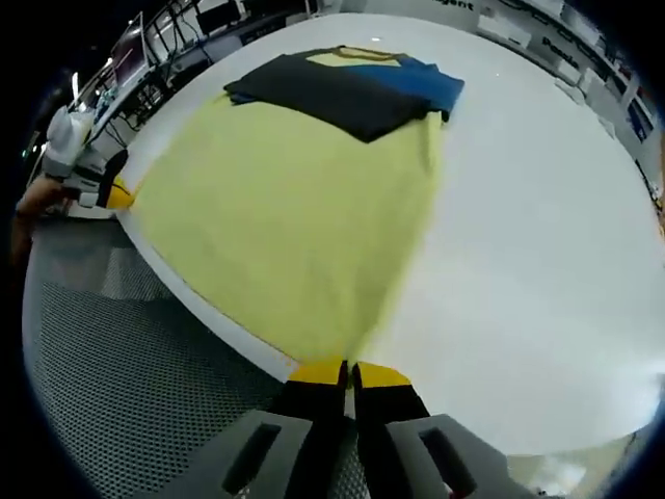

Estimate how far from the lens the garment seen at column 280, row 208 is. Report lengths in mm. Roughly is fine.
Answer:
Roughly 154 mm.
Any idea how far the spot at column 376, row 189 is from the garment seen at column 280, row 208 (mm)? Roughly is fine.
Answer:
approx 71 mm
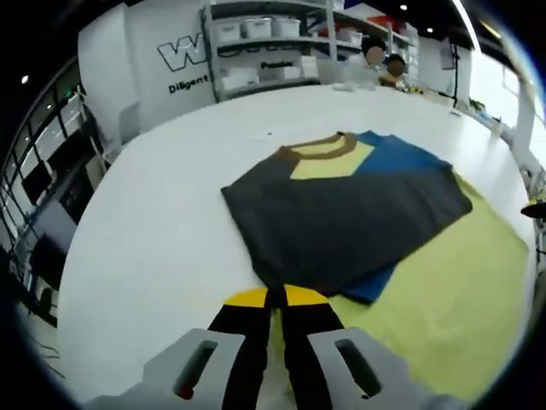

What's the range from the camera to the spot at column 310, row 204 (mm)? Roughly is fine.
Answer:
Roughly 166 mm from the viewpoint.
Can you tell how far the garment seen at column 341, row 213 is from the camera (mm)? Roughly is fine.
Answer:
Roughly 153 mm from the viewpoint.
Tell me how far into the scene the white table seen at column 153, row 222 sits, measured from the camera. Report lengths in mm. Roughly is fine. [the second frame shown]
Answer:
Maybe 194 mm.
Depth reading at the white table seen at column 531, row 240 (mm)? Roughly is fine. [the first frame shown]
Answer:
131 mm.
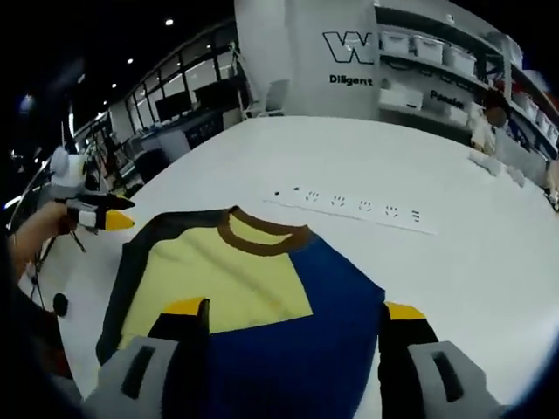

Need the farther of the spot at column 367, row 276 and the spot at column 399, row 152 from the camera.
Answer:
the spot at column 399, row 152
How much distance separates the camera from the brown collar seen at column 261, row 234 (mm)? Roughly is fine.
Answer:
The depth is 237 mm.
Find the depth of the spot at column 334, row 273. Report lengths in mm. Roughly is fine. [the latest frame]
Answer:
It's about 186 mm away.
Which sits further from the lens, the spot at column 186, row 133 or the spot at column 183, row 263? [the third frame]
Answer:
It would be the spot at column 186, row 133.
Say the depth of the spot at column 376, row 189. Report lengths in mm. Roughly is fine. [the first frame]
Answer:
Somewhere near 153 mm.
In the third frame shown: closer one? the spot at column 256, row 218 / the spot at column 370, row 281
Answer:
The spot at column 370, row 281 is in front.
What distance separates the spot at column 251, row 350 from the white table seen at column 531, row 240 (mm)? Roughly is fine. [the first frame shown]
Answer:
Roughly 227 mm in a straight line.
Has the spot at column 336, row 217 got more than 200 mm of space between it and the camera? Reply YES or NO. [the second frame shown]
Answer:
NO
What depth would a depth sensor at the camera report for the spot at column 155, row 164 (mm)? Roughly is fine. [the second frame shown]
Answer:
Depth: 327 mm.
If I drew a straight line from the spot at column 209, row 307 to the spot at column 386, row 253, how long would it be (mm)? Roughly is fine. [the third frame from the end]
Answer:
Around 133 mm.
